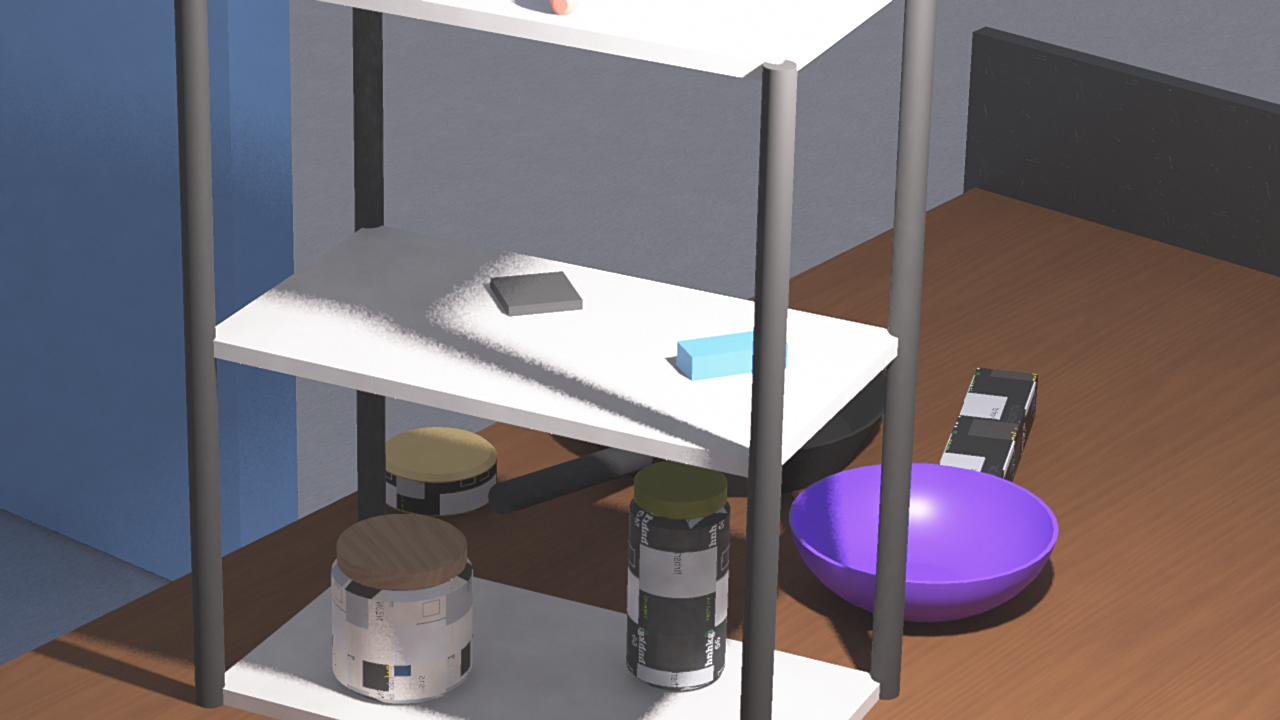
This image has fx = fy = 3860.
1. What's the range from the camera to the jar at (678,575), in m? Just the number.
2.43
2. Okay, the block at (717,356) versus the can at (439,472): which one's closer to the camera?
block
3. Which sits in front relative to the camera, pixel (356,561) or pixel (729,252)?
pixel (356,561)
